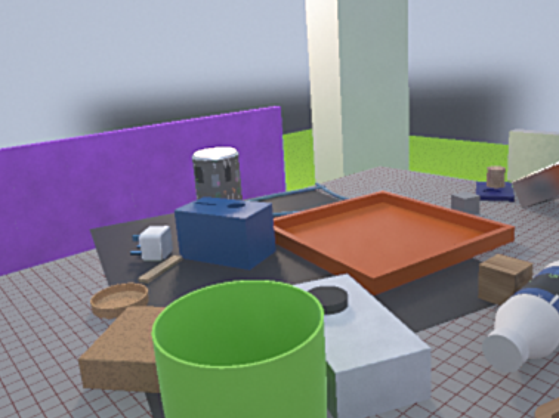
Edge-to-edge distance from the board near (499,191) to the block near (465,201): 5.0cm
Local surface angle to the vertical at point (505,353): 0°
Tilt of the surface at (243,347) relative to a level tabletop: 88°
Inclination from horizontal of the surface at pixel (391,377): 90°
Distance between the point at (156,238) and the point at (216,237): 8.5cm
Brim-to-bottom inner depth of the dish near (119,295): 0.9cm
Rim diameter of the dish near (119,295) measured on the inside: 5.7cm
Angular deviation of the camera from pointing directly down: 73°
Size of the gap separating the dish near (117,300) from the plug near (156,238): 8.7cm
